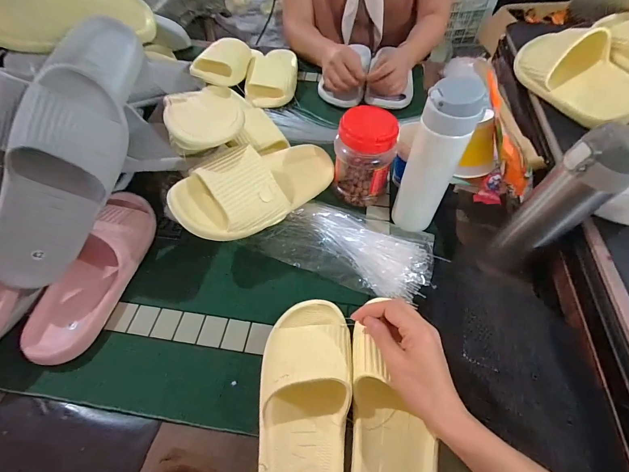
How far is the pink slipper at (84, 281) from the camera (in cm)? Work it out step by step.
Edges: (145, 199), (36, 364)
Real size across the view ≈ 26.3 cm
Apparent size = √((145 − 36)² + (364 − 199)²) = 198 px
Focal length ≈ 320 px
Depth = focal length × real size ÷ apparent size = 320 × 26.3 ÷ 198 = 42.5 cm
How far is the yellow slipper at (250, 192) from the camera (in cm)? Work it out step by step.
Edges: (175, 220), (325, 151)
Real size across the view ≈ 24.0 cm
Apparent size = √((325 − 175)² + (220 − 151)²) = 165 px
Depth = focal length × real size ÷ apparent size = 320 × 24.0 ÷ 165 = 46.5 cm
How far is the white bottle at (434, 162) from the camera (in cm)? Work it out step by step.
Edges: (473, 72), (395, 225)
Real size across the view ≈ 22.4 cm
Apparent size = √((473 − 395)² + (225 − 72)²) = 172 px
Depth = focal length × real size ÷ apparent size = 320 × 22.4 ÷ 172 = 41.7 cm
